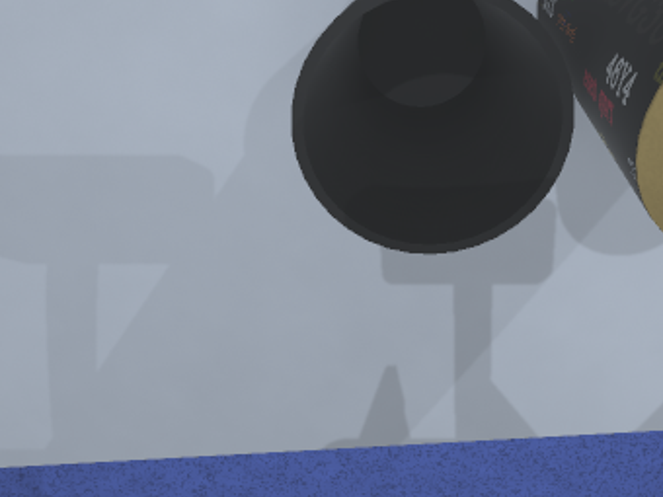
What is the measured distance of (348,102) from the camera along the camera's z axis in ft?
0.81

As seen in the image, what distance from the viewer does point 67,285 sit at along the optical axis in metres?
0.33

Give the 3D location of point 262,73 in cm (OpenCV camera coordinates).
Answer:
(-2.4, -6.1, 28.1)

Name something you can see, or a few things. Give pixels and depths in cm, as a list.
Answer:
- cup [431, 112]: 27.4 cm

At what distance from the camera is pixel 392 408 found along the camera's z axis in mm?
350

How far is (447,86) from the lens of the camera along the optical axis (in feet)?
0.90

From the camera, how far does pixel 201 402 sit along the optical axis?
355 mm

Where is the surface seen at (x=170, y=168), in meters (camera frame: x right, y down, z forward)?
(-0.060, -0.030, 0.301)

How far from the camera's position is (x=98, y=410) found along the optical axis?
0.36 metres

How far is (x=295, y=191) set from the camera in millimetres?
302

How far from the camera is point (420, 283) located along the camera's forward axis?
0.32 meters
